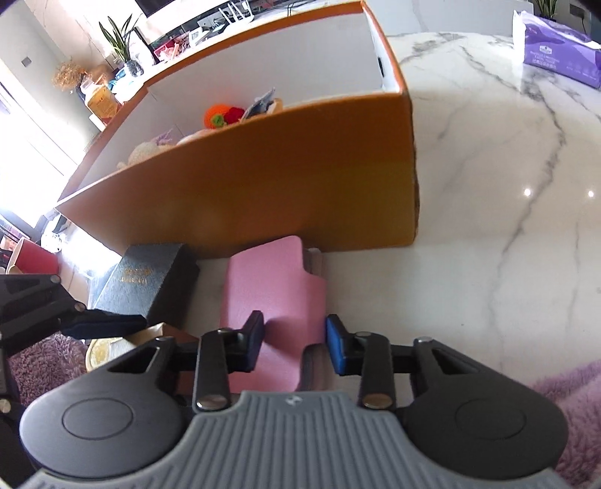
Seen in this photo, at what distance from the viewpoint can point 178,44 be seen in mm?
1400

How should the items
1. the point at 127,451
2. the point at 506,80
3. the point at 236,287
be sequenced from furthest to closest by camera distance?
the point at 506,80 → the point at 236,287 → the point at 127,451

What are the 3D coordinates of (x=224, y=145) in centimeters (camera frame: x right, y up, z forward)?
(-3.4, 5.1, 12.3)

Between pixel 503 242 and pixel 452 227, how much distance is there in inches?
1.63

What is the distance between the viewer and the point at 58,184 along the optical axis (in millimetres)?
1884

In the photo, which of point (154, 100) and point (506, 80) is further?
point (154, 100)

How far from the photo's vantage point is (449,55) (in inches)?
11.33

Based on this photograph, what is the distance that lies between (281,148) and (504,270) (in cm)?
15.9

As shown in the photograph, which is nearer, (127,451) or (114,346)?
(127,451)

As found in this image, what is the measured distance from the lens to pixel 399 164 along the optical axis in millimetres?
120

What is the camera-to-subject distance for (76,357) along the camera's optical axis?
0.578ft

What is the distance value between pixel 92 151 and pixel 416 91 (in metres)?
0.367

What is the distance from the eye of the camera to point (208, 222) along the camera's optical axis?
0.611ft

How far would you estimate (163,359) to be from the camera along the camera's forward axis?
0.073 m

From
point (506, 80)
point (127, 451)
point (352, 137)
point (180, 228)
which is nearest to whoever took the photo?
point (127, 451)

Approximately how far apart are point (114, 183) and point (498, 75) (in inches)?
17.20

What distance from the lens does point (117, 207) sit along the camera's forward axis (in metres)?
0.178

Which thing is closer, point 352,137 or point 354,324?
point 352,137

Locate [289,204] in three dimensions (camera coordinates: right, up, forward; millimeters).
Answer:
(-4, 28, 159)

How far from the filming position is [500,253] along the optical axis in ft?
0.511

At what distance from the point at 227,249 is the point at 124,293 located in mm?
95

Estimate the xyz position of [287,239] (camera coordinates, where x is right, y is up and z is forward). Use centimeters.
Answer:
(-0.5, 0.9, 17.6)

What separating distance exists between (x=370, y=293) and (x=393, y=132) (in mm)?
106
